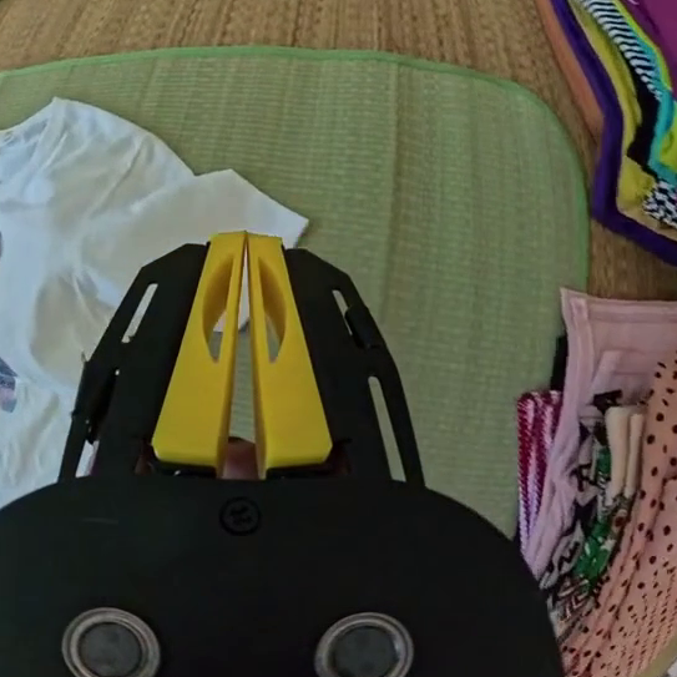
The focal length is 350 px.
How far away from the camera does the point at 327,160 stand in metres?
0.311

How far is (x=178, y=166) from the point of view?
0.302m

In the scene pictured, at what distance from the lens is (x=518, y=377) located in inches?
12.56

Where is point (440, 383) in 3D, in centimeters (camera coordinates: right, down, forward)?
(9.2, 4.2, 31.7)

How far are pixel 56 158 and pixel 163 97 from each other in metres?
0.165

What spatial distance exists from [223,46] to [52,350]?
41.9 cm

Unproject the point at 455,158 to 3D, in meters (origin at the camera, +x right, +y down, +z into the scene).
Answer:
(0.126, -0.168, 0.315)

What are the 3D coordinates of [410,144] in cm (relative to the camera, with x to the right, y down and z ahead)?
(8.1, -18.4, 31.2)

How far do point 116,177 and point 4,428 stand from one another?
1.145 ft

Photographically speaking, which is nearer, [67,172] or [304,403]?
[304,403]

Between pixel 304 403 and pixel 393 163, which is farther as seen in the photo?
pixel 393 163

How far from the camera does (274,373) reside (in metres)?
0.077

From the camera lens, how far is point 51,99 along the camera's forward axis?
290mm

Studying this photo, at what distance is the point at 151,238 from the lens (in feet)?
1.000

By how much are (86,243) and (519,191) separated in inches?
18.29

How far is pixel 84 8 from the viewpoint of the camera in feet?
0.929

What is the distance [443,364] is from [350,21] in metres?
0.395

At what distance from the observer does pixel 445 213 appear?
31.6 centimetres

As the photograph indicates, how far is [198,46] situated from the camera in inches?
11.87

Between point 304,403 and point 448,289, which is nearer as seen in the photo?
point 304,403

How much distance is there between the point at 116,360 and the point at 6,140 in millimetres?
540
